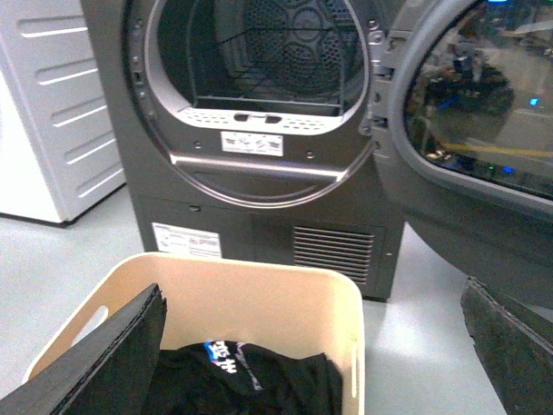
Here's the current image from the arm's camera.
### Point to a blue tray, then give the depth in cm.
blue tray not found

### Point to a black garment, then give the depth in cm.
(248, 382), 52.9 cm

